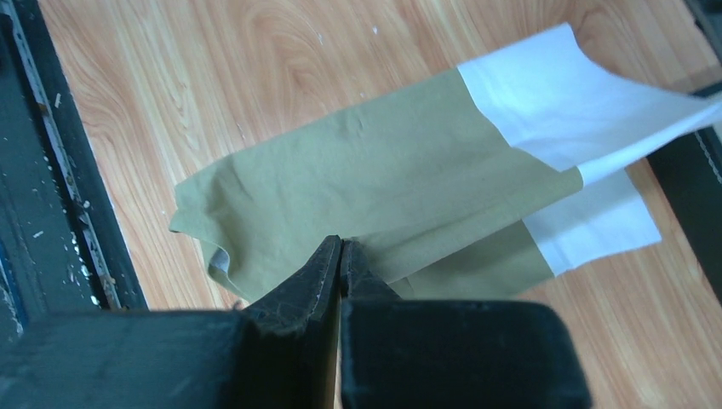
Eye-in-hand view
Camera distance of the spot at pixel [99, 132]? Report lengths in millimetres. Roughly is fine.
=> 284
Give me the direct distance from the spot at pixel [99, 132] to the spot at pixel [141, 83]. Report lengths in millimetres. Roughly is fine.
=> 51
is the camera less than 200 mm away from the spot at pixel [110, 77]
=> no
Is the spot at pixel [153, 303] or is the spot at pixel [422, 275] the farther one from the camera?
=> spot at pixel [153, 303]
